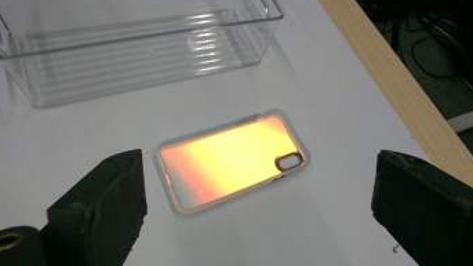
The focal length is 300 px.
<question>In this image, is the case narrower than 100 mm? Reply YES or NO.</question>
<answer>YES</answer>
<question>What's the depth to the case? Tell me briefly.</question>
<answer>About 299 mm.</answer>
